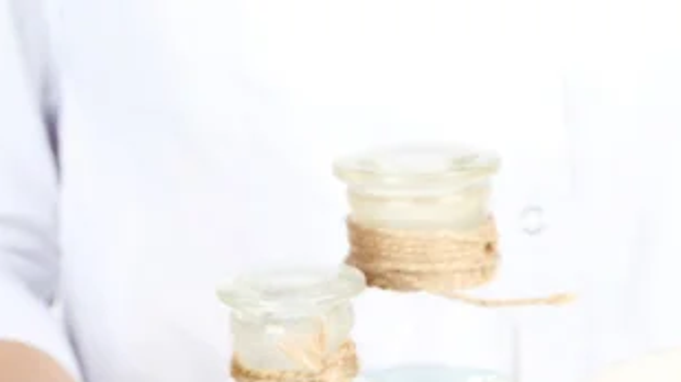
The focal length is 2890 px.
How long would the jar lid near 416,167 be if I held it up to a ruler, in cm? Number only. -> 5.9
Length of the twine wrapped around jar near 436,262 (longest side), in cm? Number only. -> 8.4
